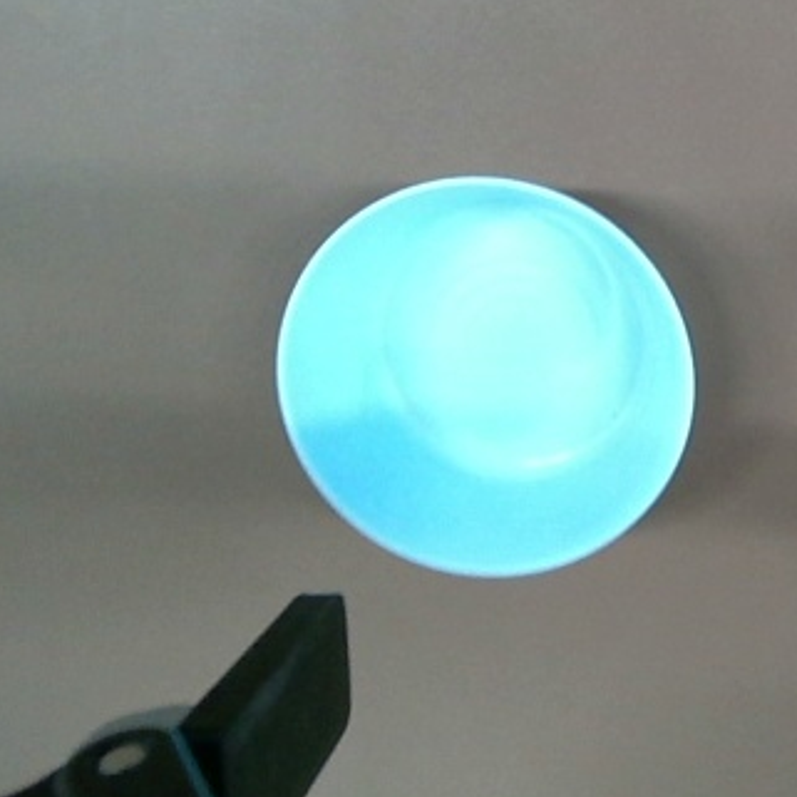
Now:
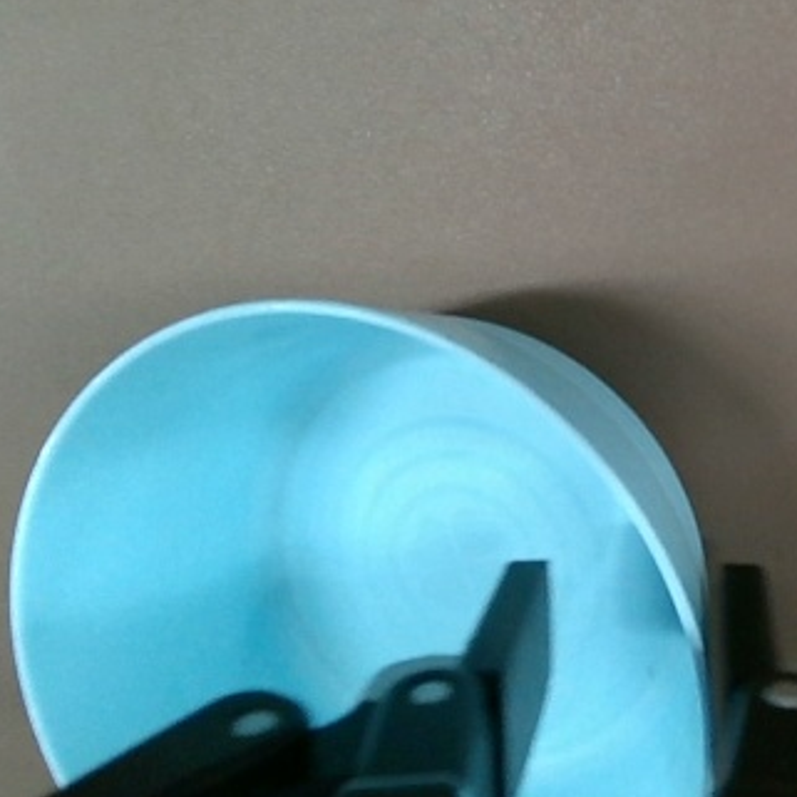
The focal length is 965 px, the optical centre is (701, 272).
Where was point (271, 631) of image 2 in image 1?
[379, 375]
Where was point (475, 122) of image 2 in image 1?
[568, 88]
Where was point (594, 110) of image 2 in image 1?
[641, 95]
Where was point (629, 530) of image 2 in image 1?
[619, 331]
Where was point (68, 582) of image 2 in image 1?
[306, 320]
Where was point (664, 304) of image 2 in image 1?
[661, 208]
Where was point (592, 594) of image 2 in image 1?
[590, 367]
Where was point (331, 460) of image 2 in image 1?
[437, 273]
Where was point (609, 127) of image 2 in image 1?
[648, 106]
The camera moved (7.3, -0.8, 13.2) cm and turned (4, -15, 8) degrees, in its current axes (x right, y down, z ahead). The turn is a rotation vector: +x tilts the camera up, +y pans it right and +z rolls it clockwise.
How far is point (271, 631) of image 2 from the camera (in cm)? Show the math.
In image 1: (379, 375)
Lens distortion: small
With the camera's turn undone = (379, 375) rotated by (-4, 15, -8) degrees = (661, 462)
Shift in x = 661 - 271 = 390 px
Pixels from centre = 661 - 701 = -40 px
Depth = (focal length * move right - pixels from centre * move ahead) / shift = (965 * 7.3 - (-40) * 13.2) / 390 = (7044.5 - (-528)) / 390 = 7572.5 / 390 = 19.4 cm
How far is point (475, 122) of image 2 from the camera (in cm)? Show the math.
In image 1: (568, 88)
Lens distortion: small
With the camera's turn undone = (568, 88) rotated by (-4, 15, -8) degrees = (802, 160)
Shift in x = 802 - 475 = 327 px
Pixels from centre = 802 - 701 = 101 px
Depth = (focal length * move right - pixels from centre * move ahead) / shift = (965 * 7.3 - 101 * 13.2) / 327 = (7044.5 - 1333.2) / 327 = 5711.3 / 327 = 17.5 cm
